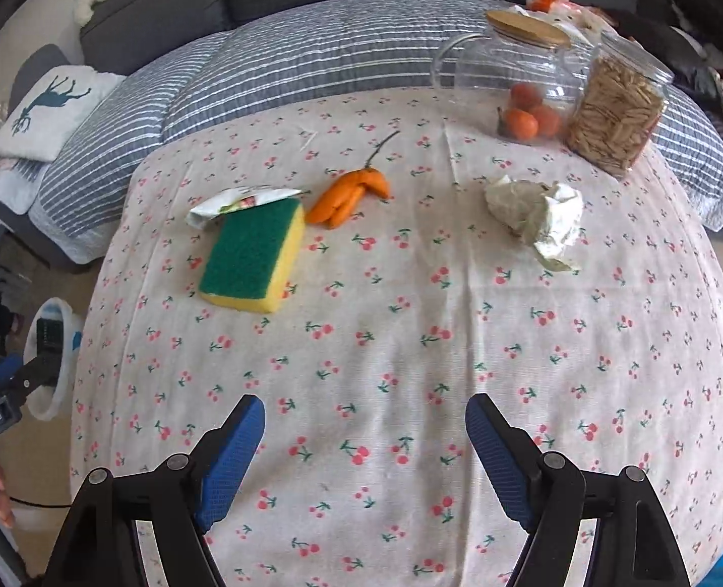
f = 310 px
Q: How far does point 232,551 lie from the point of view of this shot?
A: 5.7 in
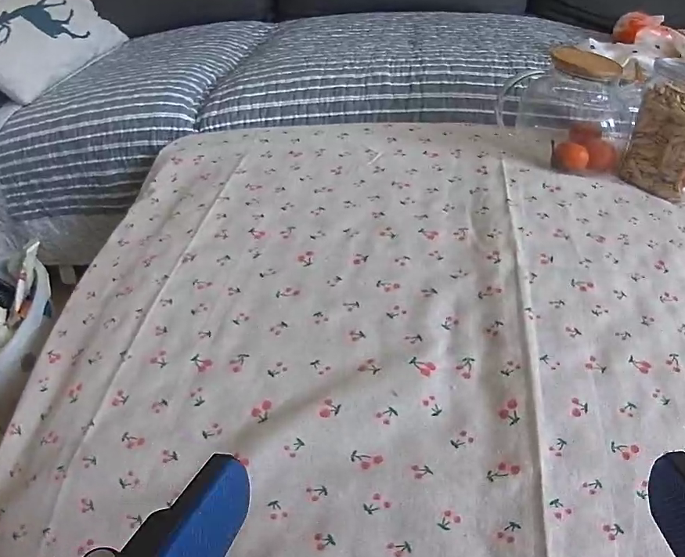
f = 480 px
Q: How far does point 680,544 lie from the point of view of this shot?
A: 2.8 in
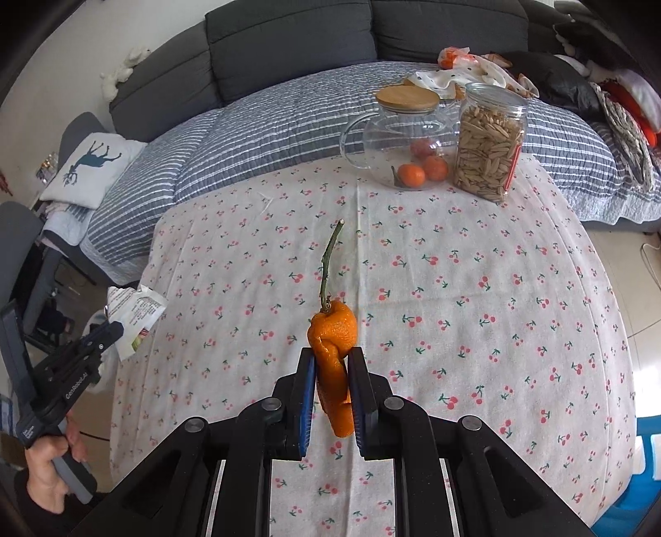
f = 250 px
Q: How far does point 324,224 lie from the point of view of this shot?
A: 12.9 in
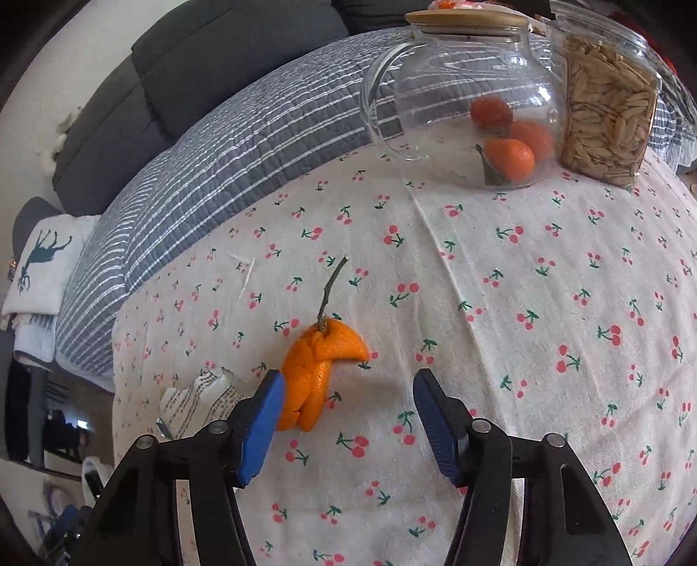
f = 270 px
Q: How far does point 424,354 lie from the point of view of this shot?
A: 5.2 in
